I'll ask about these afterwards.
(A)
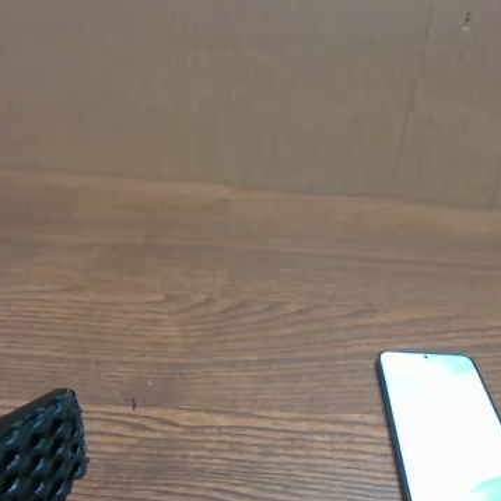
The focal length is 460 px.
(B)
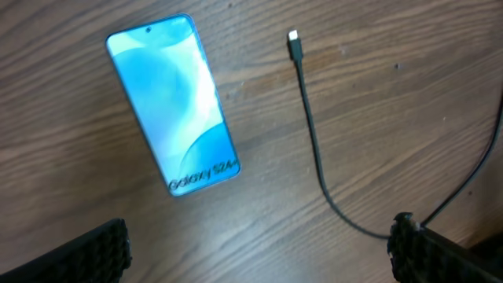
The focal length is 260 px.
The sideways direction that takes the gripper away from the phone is right.
